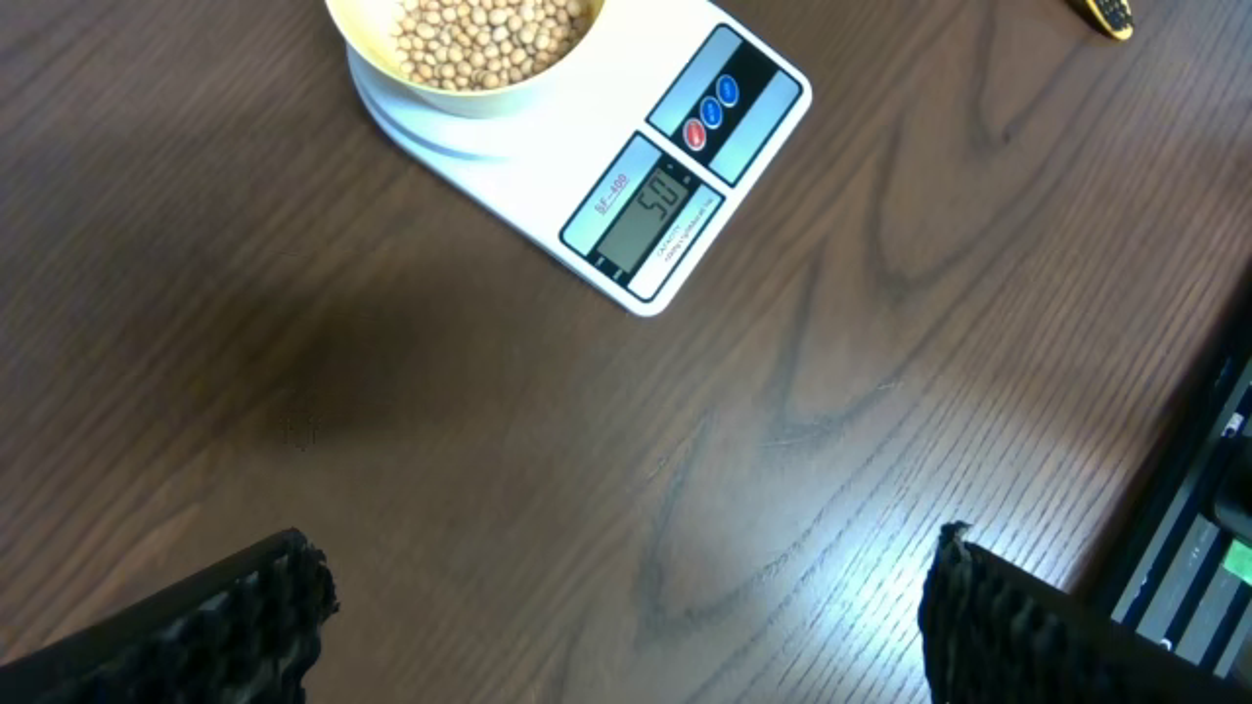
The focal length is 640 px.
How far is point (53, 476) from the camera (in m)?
0.303
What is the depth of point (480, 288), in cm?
32.2
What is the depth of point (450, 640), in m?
0.301
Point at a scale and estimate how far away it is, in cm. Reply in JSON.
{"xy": [615, 169], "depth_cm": 31.0}
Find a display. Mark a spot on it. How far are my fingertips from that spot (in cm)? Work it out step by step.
Where the fingertips would meet: at (625, 577), depth ≈ 9.5 cm
Display: at (662, 194), depth ≈ 31.3 cm
Forward = object depth - fingertip depth = 31.3 - 9.5 = 21.8 cm
Right of the fingertips ≈ 1.6 cm
Down from the fingertips ≈ -11.1 cm
Distance = √(forward² + right² + down²) = √(21.8² + 1.6² + (-11.1)²) = 24.5 cm
